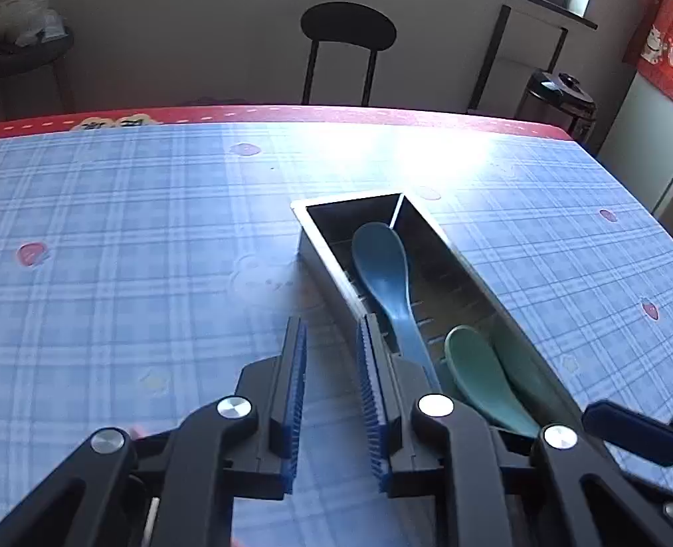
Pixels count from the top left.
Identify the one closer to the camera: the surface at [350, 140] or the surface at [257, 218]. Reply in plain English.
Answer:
The surface at [257, 218] sits closer.
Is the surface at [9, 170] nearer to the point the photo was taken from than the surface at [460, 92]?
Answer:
yes
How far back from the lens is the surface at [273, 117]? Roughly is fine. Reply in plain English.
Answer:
Around 44 centimeters.
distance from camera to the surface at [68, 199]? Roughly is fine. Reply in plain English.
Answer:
The surface at [68, 199] sits about 29 centimeters away.
